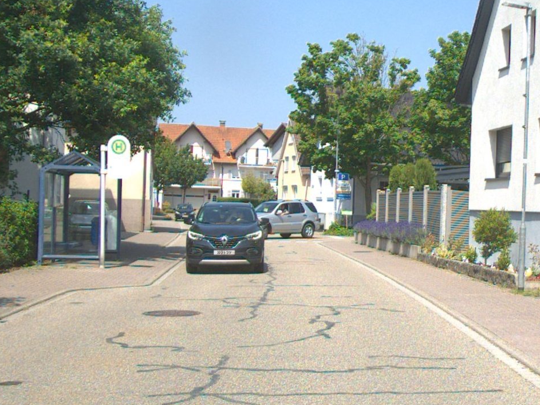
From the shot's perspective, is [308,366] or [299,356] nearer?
[308,366]

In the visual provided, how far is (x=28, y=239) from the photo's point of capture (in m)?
22.9

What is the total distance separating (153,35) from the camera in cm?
2732

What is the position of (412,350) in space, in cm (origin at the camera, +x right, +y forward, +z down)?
(154, 993, 153)

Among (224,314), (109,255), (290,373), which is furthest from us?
(109,255)

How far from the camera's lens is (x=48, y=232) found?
2499cm

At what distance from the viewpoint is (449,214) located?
26.1m

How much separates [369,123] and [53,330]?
3885 centimetres

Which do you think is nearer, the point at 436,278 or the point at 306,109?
the point at 436,278

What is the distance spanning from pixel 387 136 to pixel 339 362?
44.3 metres

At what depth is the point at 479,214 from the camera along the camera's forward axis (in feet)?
80.9

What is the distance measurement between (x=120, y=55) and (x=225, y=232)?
681 centimetres

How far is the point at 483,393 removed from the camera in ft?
25.0

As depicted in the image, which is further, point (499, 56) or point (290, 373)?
point (499, 56)

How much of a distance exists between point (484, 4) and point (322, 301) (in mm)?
12215

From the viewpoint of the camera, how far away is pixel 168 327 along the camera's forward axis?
38.6 feet

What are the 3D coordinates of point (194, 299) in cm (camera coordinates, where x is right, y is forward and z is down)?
(-119, 1501, 147)

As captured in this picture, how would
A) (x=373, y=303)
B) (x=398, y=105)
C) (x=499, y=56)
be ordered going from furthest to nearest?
(x=398, y=105) > (x=499, y=56) > (x=373, y=303)

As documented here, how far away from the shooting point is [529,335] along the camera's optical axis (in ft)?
35.2

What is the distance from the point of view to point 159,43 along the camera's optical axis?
27.4 m

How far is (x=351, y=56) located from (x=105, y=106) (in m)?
27.3

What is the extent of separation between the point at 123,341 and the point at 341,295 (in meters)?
5.71

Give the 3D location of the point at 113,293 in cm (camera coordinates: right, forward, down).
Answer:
(-268, 1645, 150)
